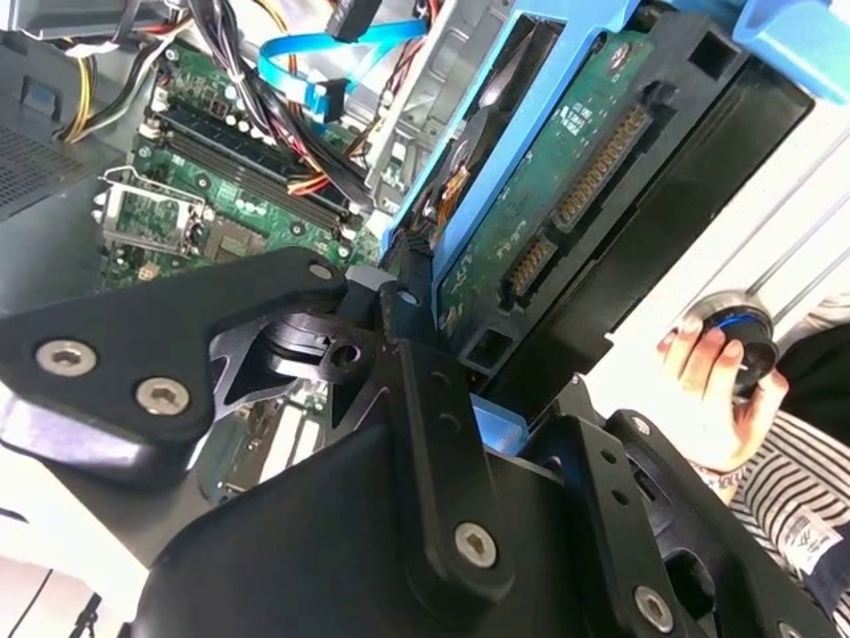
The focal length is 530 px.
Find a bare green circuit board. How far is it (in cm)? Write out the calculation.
Location: (594, 93)
Opposite edges: (442, 330), (635, 33)
Size in the image = sqrt((635 - 442)^2 + (330 - 33)^2) = 354 px
True size ≈ 7.1 cm
Depth = focal length * true size / size in the image = 530 * 7.1 / 354 = 10.6 cm
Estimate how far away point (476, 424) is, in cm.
8.4
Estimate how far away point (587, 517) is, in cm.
7.9
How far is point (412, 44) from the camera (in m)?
0.280
